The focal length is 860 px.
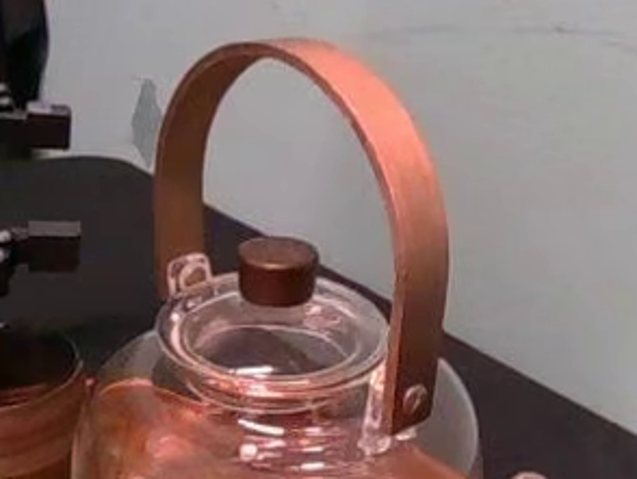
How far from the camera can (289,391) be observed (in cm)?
25.6

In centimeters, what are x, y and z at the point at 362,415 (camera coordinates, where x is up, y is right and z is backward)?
(-5.4, 1.4, -25.8)

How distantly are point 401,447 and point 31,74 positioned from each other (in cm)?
87.1

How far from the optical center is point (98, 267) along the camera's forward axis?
0.595m

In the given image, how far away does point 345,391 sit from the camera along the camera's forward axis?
10.13 inches

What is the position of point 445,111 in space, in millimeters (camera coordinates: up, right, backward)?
(74, 74, -506)

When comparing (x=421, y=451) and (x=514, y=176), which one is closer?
(x=421, y=451)

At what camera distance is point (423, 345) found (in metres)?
0.242

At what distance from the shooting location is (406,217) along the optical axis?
8.95 inches

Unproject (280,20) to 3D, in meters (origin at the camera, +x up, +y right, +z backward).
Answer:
(0.154, -0.026, -0.626)

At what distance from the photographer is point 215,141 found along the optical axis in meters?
0.726

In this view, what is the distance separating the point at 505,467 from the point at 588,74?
0.638ft

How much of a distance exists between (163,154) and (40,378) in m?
0.116

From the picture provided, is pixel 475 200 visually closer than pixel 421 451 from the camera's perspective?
No

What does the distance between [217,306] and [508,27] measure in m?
0.254

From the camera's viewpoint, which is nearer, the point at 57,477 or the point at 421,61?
the point at 57,477

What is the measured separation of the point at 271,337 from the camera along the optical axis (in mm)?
277

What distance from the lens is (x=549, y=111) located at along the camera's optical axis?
1.458ft

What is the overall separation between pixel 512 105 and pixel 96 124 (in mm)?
573

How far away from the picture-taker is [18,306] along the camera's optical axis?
527 mm

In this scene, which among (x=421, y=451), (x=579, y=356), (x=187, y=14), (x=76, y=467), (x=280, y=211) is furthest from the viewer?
(x=187, y=14)

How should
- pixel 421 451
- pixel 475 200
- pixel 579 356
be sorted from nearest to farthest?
pixel 421 451
pixel 579 356
pixel 475 200

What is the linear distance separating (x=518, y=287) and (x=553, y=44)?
0.430 feet
